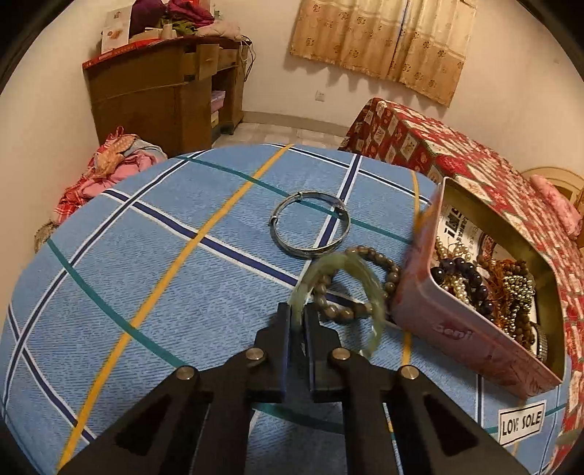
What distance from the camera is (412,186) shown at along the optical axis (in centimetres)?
23.4

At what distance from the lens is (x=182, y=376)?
0.200ft

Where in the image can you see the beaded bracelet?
(360, 283)

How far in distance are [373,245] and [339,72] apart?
6.409ft

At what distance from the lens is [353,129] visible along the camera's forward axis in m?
1.111

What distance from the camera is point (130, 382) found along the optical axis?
7.9 cm

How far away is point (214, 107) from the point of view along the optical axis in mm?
1102

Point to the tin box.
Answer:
(456, 329)

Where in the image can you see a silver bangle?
(310,228)

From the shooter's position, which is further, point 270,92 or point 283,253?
point 270,92

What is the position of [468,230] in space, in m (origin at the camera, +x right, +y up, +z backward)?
(0.188, 0.024, -0.188)

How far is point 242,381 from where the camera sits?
0.063m

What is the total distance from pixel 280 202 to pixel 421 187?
180mm

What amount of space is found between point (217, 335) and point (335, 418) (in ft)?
0.250

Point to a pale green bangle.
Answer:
(341, 289)

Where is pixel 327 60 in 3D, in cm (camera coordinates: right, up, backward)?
(26.3, 151.8, -128.1)

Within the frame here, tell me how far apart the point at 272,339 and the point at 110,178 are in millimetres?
980

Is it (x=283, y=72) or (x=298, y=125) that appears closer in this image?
(x=283, y=72)

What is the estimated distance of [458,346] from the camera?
0.107 meters

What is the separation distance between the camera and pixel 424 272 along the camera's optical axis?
0.348 feet

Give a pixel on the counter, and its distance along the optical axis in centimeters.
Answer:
(146, 256), 12.6 centimeters
